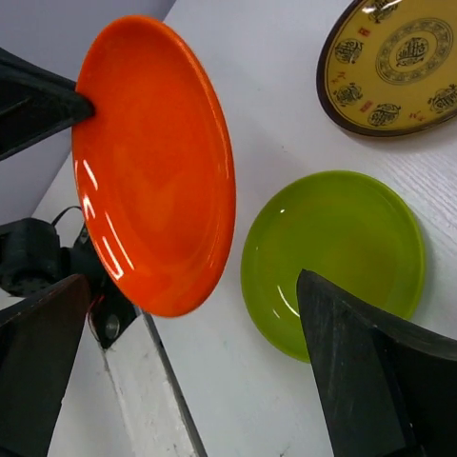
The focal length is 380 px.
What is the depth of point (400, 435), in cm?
7.1
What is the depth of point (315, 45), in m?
0.353
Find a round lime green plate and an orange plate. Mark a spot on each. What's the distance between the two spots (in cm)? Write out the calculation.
Round lime green plate: at (340, 226), depth ≈ 29.1 cm
Orange plate: at (153, 161), depth ≈ 20.2 cm
Gap in the image plane ≈ 13.6 cm
Depth gap = 29.1 − 20.2 = 8.9 cm
Straight-line distance = √(gap in the image plane² + depth gap²) = √(13.6² + 8.9²) = 16.3 cm
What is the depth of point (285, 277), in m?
0.316
